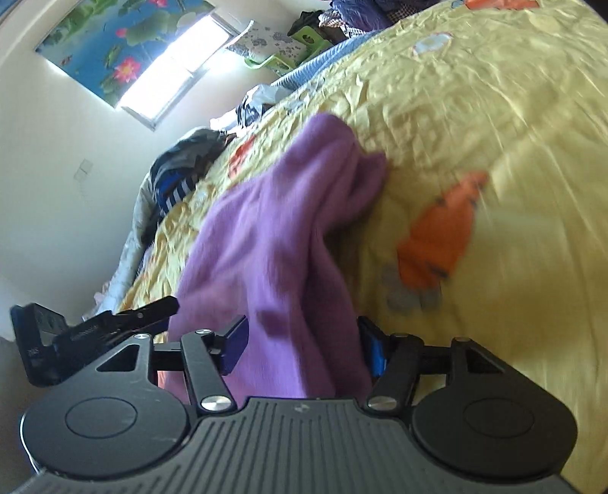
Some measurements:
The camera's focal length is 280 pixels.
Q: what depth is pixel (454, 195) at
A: 14.9 centimeters
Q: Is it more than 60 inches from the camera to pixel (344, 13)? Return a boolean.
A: false
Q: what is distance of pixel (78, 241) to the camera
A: 173.1 centimeters
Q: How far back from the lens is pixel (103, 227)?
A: 180.9 centimeters
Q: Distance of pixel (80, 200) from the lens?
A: 166.5 centimeters
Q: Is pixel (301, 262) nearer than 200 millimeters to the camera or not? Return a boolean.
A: true
